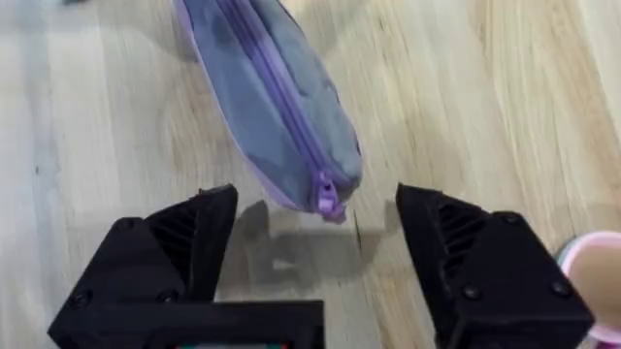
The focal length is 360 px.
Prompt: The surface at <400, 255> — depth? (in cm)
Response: 28.2 centimeters.

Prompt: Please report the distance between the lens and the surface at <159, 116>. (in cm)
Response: 29.6 centimeters.

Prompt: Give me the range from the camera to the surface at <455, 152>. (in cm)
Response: 29.3 centimeters.

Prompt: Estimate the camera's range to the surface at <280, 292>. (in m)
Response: 0.278 meters.

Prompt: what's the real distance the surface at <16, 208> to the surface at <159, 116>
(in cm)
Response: 13.5 centimeters.

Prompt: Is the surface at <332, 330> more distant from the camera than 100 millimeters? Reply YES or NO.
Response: YES.

